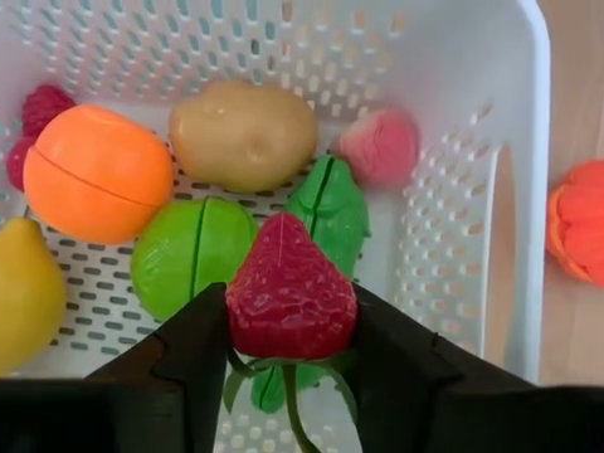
width of the tan potato in scene: 6 centimetres
farther of the red strawberry and the yellow lemon: The yellow lemon
camera-to-tan potato distance: 15 centimetres
